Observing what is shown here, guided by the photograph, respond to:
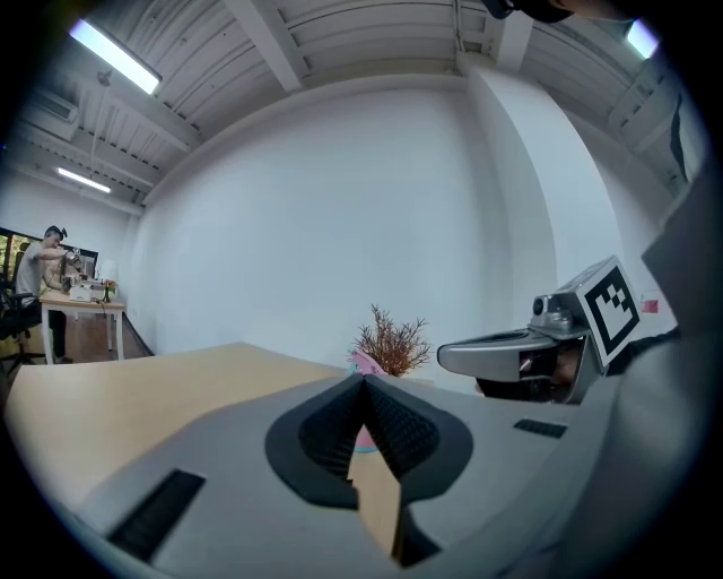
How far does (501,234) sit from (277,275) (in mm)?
1173

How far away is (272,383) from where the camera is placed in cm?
52.3

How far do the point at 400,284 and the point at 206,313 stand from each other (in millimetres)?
1459

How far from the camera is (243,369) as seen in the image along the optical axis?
22.83 inches

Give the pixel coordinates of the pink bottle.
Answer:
[364, 365]

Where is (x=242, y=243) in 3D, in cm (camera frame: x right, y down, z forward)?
(-83.4, -31.6, 101.6)

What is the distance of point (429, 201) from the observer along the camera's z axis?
29.05 inches

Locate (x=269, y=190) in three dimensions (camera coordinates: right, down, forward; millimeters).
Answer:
(-652, -691, 1006)

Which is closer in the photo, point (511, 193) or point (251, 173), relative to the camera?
point (511, 193)

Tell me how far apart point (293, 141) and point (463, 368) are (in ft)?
5.290

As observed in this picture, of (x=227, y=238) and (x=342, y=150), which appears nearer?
(x=342, y=150)

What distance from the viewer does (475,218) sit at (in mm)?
682

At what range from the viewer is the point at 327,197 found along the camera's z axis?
878mm

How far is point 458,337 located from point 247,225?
1.424 m

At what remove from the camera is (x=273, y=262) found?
0.924m

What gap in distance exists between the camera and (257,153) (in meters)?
1.110

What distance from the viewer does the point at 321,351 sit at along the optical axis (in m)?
0.798
